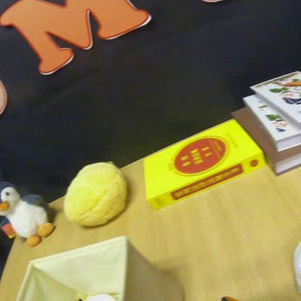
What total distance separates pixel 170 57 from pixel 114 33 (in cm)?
17.4

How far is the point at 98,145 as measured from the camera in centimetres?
86.9

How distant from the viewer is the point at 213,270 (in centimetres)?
35.5

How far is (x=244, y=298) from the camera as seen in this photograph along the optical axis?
28.8 centimetres

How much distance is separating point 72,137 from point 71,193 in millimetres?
331

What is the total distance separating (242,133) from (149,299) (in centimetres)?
46.4

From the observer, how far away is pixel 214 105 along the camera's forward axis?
76.7cm

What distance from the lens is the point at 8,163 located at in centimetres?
92.3

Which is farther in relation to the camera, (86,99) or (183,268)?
(86,99)

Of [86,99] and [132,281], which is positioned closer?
[132,281]

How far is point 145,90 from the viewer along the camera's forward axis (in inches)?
29.71

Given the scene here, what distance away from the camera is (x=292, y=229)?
350mm

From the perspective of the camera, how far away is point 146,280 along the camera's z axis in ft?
0.855

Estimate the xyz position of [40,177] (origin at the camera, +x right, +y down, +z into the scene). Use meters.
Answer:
(-0.436, 0.109, 0.959)

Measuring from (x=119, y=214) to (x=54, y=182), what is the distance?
0.475 meters

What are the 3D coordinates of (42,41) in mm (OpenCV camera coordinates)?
(-309, -387, 659)

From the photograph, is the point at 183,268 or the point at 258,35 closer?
the point at 183,268
